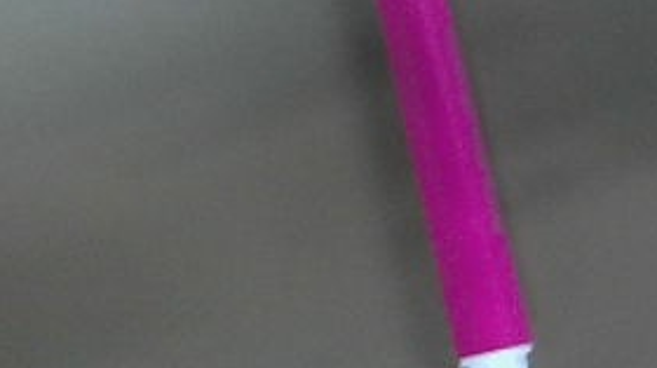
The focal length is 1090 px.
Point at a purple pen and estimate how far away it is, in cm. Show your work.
Position in the image: (479, 280)
Edge pixels: (400, 99), (468, 82)
Span in the image = sqrt((468 - 400)**2 + (99 - 82)**2) = 70 px
True span ~ 1.5 cm
Depth = focal length * true span / span in the image = 1090 * 1.5 / 70 = 23.4 cm
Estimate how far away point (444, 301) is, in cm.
23.0
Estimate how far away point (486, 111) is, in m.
0.25
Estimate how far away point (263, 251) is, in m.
0.24
